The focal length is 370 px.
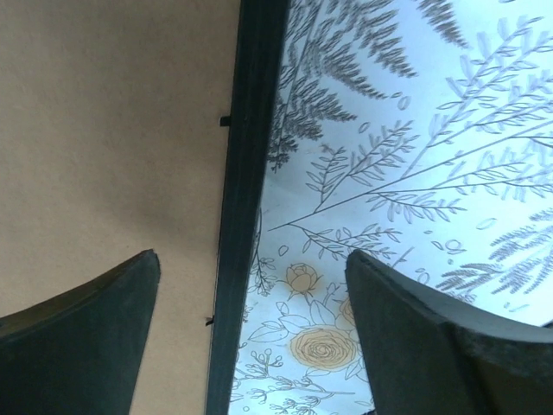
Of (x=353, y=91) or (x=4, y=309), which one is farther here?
(x=4, y=309)

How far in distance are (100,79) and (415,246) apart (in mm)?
156

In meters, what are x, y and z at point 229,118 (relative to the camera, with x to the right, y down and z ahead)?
(-0.019, -0.034, 0.145)

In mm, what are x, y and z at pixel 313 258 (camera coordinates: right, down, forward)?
(18, 26, 189)

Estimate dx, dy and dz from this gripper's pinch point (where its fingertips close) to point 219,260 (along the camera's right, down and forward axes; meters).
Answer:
(-0.018, 0.006, 0.032)

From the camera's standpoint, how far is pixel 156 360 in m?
0.229

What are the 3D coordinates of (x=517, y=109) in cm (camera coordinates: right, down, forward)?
(8.9, -3.6, 14.3)

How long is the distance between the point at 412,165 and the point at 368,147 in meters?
0.020

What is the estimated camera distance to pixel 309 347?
22.4cm

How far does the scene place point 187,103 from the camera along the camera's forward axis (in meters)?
0.144

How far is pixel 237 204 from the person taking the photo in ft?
0.543

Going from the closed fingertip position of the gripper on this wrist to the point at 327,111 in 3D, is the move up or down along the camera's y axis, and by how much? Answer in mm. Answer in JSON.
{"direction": "up", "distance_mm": 58}

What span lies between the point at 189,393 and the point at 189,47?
21.5 cm

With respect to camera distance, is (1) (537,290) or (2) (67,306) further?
(1) (537,290)

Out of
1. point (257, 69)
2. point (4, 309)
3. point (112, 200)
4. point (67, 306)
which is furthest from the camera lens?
point (4, 309)

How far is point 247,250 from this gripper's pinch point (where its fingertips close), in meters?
0.034

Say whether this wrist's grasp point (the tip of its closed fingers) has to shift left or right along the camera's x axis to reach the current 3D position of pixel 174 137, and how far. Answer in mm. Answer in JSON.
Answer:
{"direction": "left", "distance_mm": 32}

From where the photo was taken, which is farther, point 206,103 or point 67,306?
point 206,103

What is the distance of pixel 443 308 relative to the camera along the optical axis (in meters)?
0.088

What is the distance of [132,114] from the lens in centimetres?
14.8

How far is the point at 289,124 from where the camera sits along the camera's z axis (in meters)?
0.154

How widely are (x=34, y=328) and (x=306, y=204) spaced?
123 mm

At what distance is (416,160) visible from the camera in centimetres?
15.7

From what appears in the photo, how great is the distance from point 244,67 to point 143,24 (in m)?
0.040

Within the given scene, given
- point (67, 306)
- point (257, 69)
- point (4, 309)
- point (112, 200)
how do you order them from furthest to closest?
point (4, 309) > point (112, 200) > point (257, 69) > point (67, 306)

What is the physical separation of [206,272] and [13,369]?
129 millimetres

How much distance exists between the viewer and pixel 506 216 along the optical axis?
16.7cm
